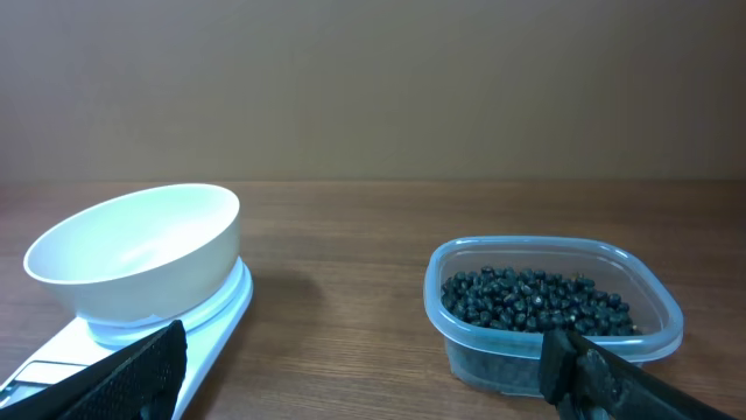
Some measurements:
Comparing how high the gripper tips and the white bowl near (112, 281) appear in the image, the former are lower.
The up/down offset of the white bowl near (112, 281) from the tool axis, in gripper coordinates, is 0.081 m down.
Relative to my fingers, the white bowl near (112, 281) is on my left.
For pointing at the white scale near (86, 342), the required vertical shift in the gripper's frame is down.
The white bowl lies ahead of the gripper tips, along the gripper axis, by 0.141 m.
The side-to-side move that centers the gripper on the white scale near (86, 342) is 0.239 m to the left.
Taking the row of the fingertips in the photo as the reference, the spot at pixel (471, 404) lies below it.
